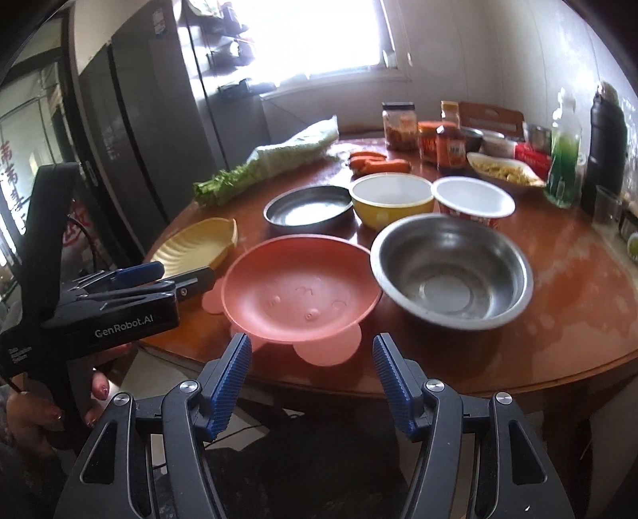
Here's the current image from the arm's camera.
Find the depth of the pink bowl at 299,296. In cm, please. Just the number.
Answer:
23.8
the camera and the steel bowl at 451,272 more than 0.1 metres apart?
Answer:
Yes
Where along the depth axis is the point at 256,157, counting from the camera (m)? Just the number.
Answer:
0.490
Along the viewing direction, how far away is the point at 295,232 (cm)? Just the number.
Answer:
31.3
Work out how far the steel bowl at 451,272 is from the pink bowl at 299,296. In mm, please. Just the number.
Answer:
156
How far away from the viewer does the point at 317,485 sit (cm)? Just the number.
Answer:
27.7
